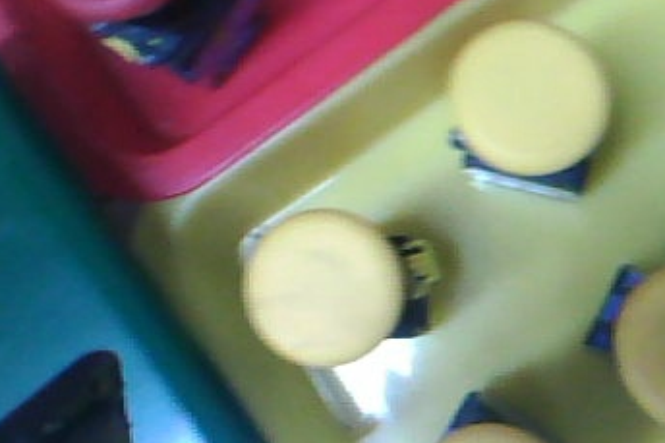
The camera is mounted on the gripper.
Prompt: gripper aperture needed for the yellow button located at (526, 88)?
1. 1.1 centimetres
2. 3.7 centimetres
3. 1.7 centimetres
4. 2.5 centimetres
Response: 2. 3.7 centimetres

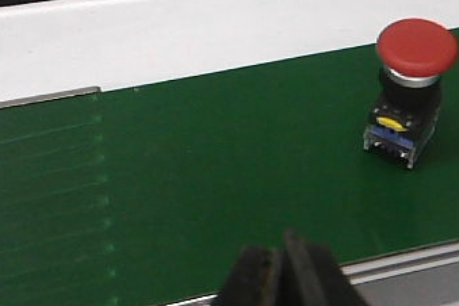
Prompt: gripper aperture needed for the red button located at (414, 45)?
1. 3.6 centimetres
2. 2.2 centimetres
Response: 1. 3.6 centimetres

